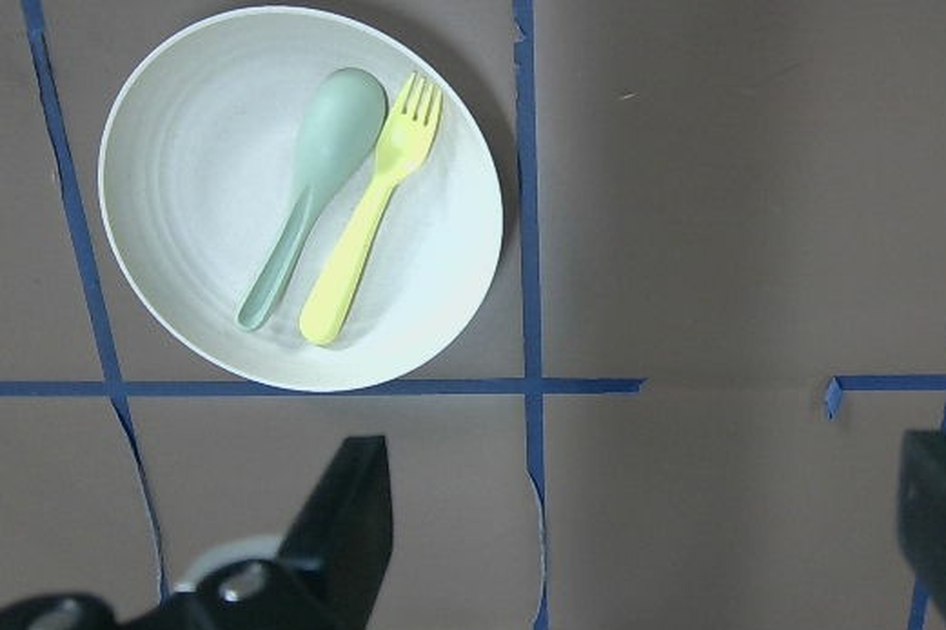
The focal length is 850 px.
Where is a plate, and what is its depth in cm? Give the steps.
Pixel: (186, 191)
Opposite edges: (152, 52), (446, 346)
Size in pixels = sqrt((446 - 152)^2 + (346 - 52)^2) = 416 px
True size: about 19.7 cm
Depth = focal length * true size / size in pixels = 850 * 19.7 / 416 = 40.3 cm
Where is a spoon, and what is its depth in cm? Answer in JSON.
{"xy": [311, 184], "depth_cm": 42.0}
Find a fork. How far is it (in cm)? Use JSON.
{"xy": [371, 215], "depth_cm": 43.1}
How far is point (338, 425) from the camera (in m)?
0.492
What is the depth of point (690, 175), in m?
0.436
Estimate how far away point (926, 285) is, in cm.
45.6
